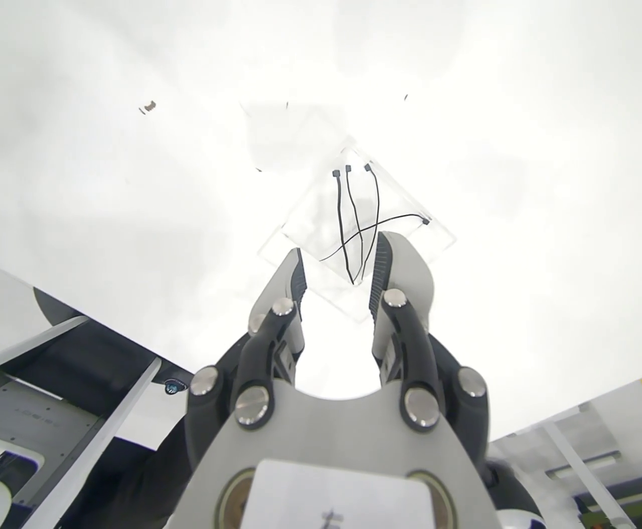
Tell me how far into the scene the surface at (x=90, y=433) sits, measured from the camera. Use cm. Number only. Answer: 44.8
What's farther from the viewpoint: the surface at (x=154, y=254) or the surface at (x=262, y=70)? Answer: surface at (x=154, y=254)
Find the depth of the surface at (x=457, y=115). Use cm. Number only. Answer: 14.8
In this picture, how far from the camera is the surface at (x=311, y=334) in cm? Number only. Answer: 23.3
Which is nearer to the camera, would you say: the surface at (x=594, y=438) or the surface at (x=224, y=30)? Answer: surface at (x=224, y=30)
